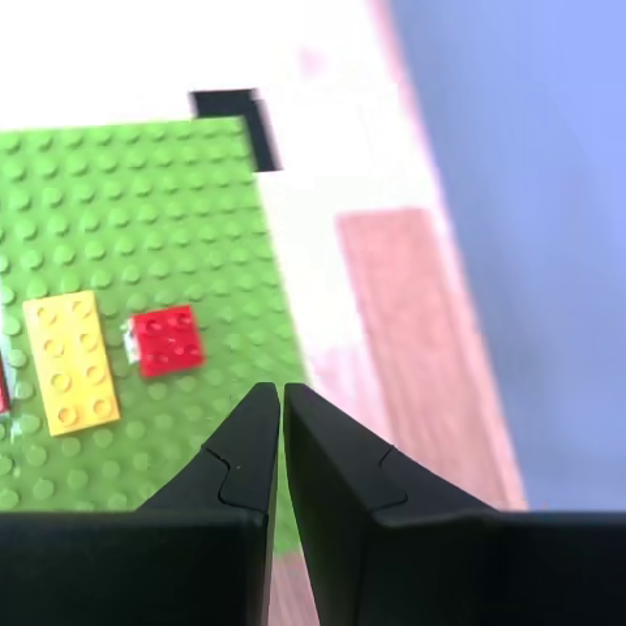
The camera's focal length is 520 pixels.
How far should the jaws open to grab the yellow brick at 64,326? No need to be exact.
3cm
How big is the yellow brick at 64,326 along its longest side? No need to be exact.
6cm
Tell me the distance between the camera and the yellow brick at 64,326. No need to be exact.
25cm
